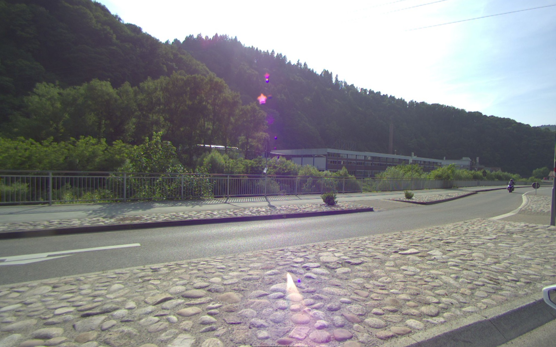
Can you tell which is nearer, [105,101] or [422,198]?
[422,198]

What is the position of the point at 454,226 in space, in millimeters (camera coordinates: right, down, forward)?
(4535, 1271, 7423)

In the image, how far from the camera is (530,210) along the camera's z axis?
12577 mm

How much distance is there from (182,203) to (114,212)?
8.65 feet

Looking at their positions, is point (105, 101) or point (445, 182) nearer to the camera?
point (445, 182)

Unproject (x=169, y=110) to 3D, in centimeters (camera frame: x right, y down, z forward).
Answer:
(-2704, -1535, 6967)

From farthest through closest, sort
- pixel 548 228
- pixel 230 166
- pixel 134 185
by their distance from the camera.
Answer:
1. pixel 230 166
2. pixel 134 185
3. pixel 548 228

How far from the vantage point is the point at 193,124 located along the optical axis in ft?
246

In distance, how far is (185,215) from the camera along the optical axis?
885cm

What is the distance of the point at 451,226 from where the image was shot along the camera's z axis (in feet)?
23.9

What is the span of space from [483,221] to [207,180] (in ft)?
37.1

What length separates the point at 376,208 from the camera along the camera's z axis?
12.9 metres

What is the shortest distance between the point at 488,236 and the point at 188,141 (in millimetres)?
70602

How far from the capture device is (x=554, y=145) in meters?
8.73

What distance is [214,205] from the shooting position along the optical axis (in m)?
11.3

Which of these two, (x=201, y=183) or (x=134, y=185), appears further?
(x=201, y=183)

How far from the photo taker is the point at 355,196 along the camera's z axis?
17030 millimetres

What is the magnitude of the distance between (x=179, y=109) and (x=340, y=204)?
66.7 meters

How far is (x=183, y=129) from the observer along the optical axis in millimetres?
74515

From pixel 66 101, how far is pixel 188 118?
2467 cm

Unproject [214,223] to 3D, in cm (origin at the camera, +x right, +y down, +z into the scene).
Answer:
(-193, 135, 834)

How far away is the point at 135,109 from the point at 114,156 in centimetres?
2940

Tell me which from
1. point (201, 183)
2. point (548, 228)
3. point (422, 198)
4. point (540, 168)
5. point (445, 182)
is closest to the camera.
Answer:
point (548, 228)
